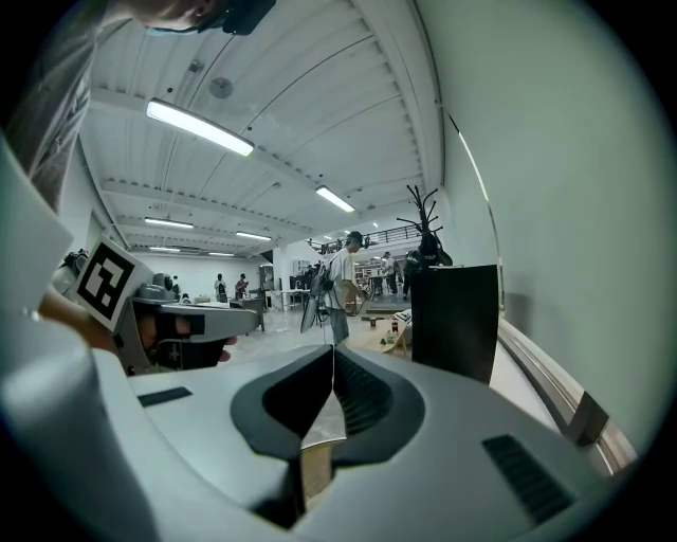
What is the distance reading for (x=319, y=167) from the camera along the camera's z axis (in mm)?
2152

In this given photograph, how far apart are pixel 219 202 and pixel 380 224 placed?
4005 mm

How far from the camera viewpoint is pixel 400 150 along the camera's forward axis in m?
1.848

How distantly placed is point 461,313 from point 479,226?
988 millimetres

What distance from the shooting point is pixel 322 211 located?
355.2 centimetres

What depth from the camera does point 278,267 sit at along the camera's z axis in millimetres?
4363

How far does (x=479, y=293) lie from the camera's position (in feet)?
1.748

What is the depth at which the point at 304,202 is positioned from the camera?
3.089 metres

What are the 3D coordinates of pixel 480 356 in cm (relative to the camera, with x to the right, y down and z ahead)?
(60.6, 36.9, 51.4)

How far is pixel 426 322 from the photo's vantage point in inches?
25.47

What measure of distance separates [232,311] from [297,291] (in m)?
4.267

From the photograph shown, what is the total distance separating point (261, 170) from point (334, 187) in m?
1.278

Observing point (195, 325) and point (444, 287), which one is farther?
point (444, 287)

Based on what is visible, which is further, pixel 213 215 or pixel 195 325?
pixel 213 215

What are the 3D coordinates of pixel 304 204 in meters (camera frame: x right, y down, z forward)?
(-0.764, -1.391, 3.185)

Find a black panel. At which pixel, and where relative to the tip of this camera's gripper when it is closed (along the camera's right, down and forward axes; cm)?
[455,315], offset (49.4, 13.8, 47.7)

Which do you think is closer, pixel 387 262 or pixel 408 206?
pixel 408 206

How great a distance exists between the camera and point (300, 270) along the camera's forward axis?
4342 millimetres
